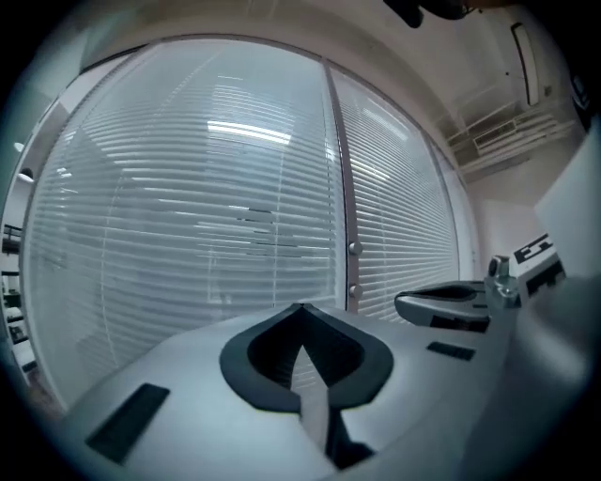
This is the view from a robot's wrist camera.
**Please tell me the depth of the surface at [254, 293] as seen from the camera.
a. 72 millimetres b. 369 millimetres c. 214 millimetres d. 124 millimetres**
c

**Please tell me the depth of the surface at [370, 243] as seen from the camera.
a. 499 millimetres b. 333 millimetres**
b

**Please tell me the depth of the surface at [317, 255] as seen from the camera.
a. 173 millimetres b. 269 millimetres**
b

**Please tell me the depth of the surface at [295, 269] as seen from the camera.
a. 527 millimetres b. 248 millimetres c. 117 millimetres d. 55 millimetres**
b

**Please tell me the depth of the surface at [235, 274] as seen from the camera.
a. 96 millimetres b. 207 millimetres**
b

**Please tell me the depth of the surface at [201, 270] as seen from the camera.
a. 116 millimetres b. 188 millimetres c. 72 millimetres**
b

